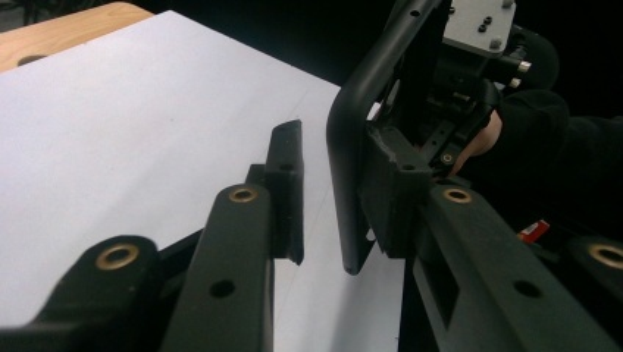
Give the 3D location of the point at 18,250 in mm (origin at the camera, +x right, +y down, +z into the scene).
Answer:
(-225, 57, 243)

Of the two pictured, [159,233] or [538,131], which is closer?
[159,233]

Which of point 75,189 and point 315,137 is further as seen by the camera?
point 315,137

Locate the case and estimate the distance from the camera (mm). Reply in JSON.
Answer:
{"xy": [353, 147], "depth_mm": 106}

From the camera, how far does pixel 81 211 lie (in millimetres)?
279

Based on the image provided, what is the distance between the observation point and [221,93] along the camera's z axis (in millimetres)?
462

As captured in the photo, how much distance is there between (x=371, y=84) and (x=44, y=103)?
1.320ft

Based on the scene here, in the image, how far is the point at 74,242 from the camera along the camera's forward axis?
0.850 feet

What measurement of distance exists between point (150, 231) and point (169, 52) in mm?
331

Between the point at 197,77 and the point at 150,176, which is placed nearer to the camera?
the point at 150,176

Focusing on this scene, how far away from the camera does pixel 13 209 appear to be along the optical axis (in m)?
0.263

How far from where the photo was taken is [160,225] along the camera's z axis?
0.964ft

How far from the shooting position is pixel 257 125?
437 mm

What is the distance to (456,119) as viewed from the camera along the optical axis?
0.723 ft

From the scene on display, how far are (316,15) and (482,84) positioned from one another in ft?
2.569

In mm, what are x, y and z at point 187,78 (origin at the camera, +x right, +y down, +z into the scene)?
(-181, -143, 463)

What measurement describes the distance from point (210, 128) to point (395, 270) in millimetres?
280

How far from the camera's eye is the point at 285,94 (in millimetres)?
514
